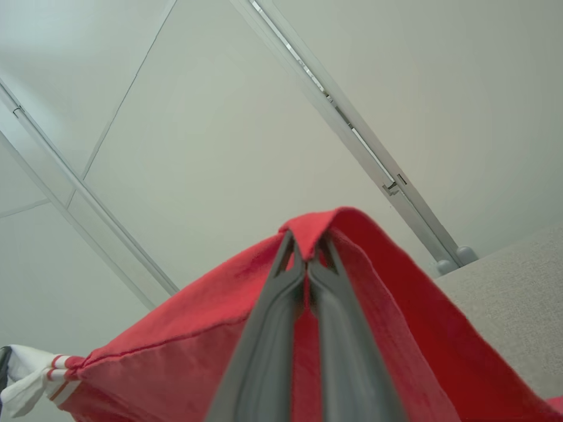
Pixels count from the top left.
Operator: depth from camera for the point at (501, 20)
Robot: The camera is 52.1 centimeters from the point at (501, 20).
Operator: What's the as-the-crow-flies distance from the point at (501, 20) to the point at (547, 190)?
Robot: About 36.9 centimeters, straight-line.
Operator: distance camera the point at (547, 190)
Robot: The camera is 58.7 centimeters from the point at (547, 190).
Operator: What's the distance from my viewpoint to the point at (247, 155)?
Robot: Depth: 85.1 centimeters.
Operator: What's the camera depth reading for the point at (341, 112)?
Robot: 71.1 centimeters or so.
Operator: Depth of the point at (510, 189) from the viewer?
Robot: It's roughly 61.6 centimeters from the lens.
